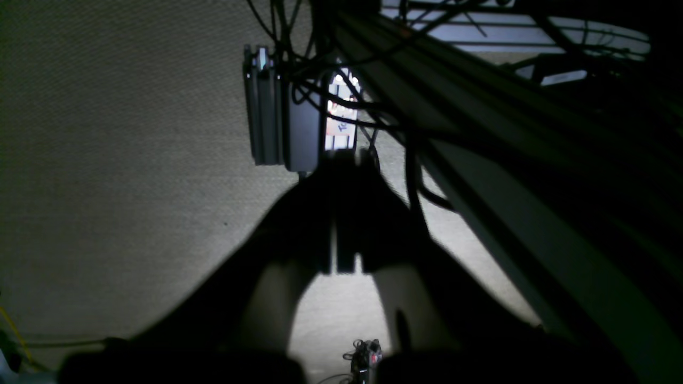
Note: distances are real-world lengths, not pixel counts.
direct distance the point at (348, 316)–the point at (102, 61): 0.933 meters
direct distance the point at (224, 184)–the point at (230, 212): 0.083 meters
direct distance the point at (120, 237)–the point at (90, 302): 0.307 meters
range to the point at (120, 237): 0.719 meters
distance to the point at (90, 302) minus distance to the point at (102, 61): 0.341 meters
the point at (230, 212) camera depth: 0.724 meters
which nearer the point at (79, 248) vs the point at (348, 316): The point at (79, 248)
